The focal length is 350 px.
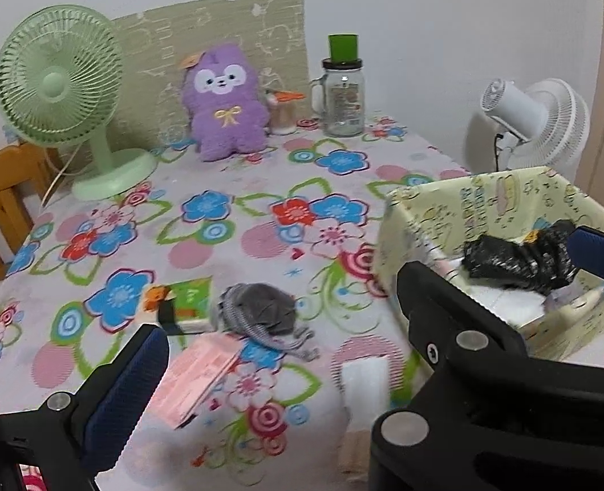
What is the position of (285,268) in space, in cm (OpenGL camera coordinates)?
(-1.6, -2.3, -35.0)

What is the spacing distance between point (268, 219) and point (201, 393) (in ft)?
0.76

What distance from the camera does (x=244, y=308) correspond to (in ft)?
0.85

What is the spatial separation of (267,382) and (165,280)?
0.17 m

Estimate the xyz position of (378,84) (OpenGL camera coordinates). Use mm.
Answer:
(170, 358, -710)

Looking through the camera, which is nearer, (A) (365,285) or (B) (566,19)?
(A) (365,285)

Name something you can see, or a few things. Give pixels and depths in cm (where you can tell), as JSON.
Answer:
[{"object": "pale yellow fabric storage box", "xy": [426, 223]}, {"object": "green desk fan", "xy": [59, 86], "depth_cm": 34.9}, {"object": "green lid", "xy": [343, 48], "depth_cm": 52.2}, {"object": "white fan", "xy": [540, 121], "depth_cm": 63.9}, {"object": "purple plush toy", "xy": [227, 104], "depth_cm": 54.3}, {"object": "pink packet", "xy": [195, 377], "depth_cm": 24.6}]

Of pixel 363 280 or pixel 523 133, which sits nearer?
pixel 363 280

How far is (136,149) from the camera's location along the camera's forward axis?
1.993ft

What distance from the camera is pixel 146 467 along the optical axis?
0.637 feet

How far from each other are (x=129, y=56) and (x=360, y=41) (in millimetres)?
472

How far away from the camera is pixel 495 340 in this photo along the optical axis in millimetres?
67

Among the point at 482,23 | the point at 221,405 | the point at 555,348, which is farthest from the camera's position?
the point at 482,23

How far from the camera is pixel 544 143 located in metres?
0.63

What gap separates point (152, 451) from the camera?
0.20m

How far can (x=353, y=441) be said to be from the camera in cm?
19.3

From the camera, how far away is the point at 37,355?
26.6 cm

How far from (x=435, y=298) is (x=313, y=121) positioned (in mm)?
665
